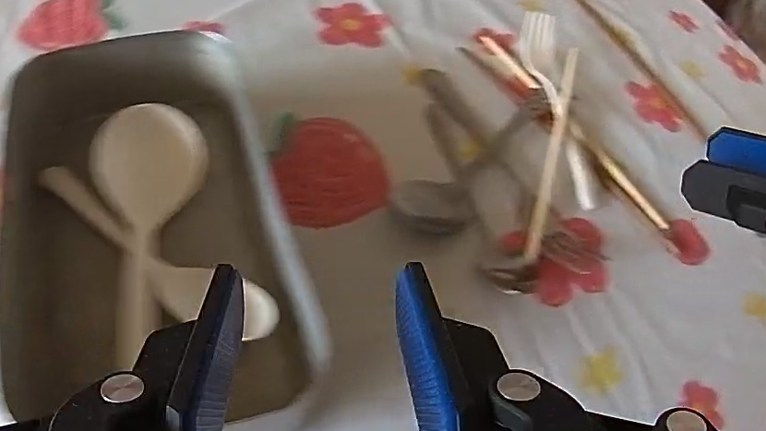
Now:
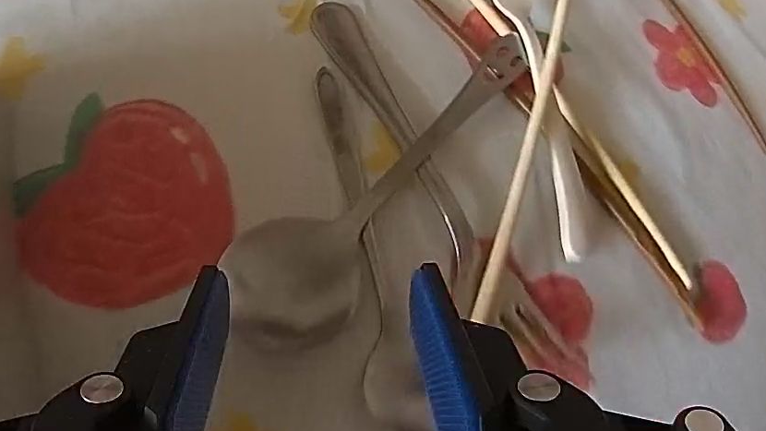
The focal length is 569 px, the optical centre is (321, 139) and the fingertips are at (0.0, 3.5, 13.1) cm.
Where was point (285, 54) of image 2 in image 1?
[405, 96]
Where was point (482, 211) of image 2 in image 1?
[532, 181]
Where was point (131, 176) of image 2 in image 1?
[323, 158]
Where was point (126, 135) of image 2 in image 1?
[316, 136]
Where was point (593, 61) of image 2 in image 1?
[593, 105]
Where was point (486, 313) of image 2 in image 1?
[539, 236]
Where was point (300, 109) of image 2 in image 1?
[419, 125]
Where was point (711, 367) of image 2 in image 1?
[688, 280]
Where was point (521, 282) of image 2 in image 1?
[558, 220]
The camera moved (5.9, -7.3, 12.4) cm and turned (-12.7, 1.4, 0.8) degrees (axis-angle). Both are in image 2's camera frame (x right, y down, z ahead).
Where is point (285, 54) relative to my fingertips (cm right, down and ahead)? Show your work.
Same point in image 1: (405, 96)
Lens distortion: small
Corrected for the turn = (405, 96) rotated by (12.7, -1.4, -0.8) degrees = (393, -36)
Shift in x = 393 - 285 = 108 px
Pixels from centre = 393 - 321 = 72 px
Depth = (focal length * move right - pixels from centre * move ahead) / shift = (569 * 5.9 - 72 * 12.4) / 108 = (3357.1 - 892.8) / 108 = 2464.3 / 108 = 22.8 cm
Right of the camera = (x - centre x) * depth / focal length = (285 - 321) * 22.8 / 569 = -1.4 cm
Down from the camera = (y - centre y) * depth / focal length = (54 - 139) * 22.8 / 569 = -3.4 cm
From the fingertips = (right, down, depth) - fingertips = (-1.4, -3.4, 22.8) - (0.0, 3.5, 13.1) = (-1.4, -6.9, 9.7) cm
Is that point where the fingertips would close? no
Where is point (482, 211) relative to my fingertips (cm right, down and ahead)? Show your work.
Same point in image 1: (532, 181)
Lens distortion: small
Corrected for the turn = (532, 181) rotated by (12.7, -1.4, -0.8) degrees = (518, 51)
Shift in y = 51 - 211 = -160 px
Pixels from centre = 51 - 139 = -88 px
Depth = (focal length * move down - pixels from centre * move ahead) / shift = (569 * (-7.3) - (-88) * 12.4) / (-160) = (-4153.7 - (-1091.2)) / (-160) = -3062.5 / (-160) = 19.1 cm
Right of the camera: about 5.6 cm
Down from the camera: about 2.5 cm
From the fingertips = (right, down, depth) - fingertips = (5.6, 2.5, 19.1) - (0.0, 3.5, 13.1) = (5.6, -1.0, 6.0) cm
Is that point where the fingertips would close? no
